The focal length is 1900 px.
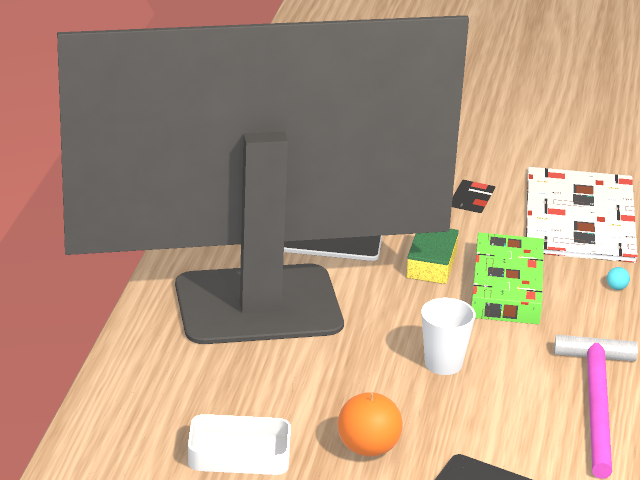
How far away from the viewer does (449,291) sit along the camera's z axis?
270.7 cm

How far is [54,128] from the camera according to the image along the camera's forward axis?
15.372 feet

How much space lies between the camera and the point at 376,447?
2349mm

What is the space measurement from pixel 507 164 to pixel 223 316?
633 millimetres

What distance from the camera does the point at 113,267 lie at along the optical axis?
13.695ft

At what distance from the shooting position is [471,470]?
2.358m

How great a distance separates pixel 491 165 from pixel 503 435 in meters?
0.690

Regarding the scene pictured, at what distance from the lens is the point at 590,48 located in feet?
11.092

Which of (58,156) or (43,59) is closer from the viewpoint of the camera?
(58,156)

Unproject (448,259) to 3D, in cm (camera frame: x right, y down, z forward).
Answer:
(18.3, 2.8, 270.6)

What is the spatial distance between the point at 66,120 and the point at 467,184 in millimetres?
763

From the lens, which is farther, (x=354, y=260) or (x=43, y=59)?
(x=43, y=59)

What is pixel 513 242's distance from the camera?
9.048ft

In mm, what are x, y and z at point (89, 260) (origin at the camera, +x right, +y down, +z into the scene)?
(-509, 45, 4194)

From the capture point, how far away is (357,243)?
2.789 meters

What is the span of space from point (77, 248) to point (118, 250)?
5.5cm

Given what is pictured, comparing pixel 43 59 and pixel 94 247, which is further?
pixel 43 59
